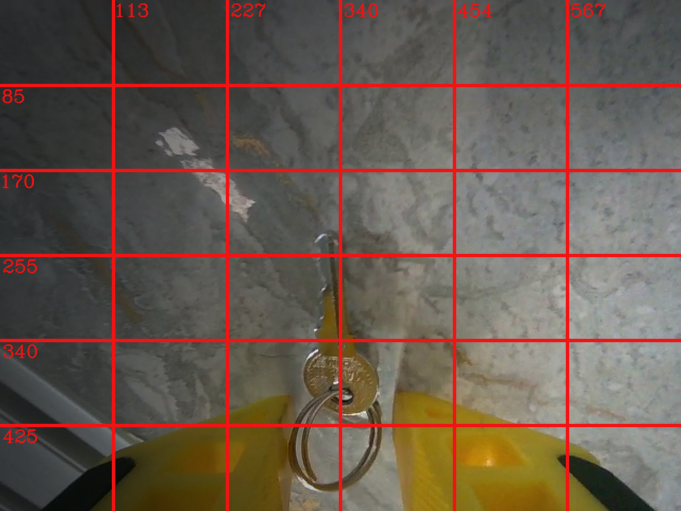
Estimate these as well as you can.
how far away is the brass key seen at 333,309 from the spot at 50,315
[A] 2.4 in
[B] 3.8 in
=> [A] 2.4 in
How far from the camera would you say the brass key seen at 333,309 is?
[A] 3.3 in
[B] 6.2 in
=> [A] 3.3 in
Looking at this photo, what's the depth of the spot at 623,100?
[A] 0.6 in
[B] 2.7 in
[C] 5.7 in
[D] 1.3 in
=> [B] 2.7 in
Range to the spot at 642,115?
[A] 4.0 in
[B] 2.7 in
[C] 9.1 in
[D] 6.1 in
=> [B] 2.7 in
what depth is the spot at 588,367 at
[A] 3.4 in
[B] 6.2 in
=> [A] 3.4 in
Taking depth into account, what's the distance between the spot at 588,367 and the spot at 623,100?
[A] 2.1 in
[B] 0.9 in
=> [A] 2.1 in
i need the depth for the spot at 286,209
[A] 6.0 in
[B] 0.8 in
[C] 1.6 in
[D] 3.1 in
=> [D] 3.1 in
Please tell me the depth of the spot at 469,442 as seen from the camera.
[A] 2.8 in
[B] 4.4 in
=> [A] 2.8 in
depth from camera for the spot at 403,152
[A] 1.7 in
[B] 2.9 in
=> [B] 2.9 in
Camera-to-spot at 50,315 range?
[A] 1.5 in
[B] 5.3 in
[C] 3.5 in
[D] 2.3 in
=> [C] 3.5 in
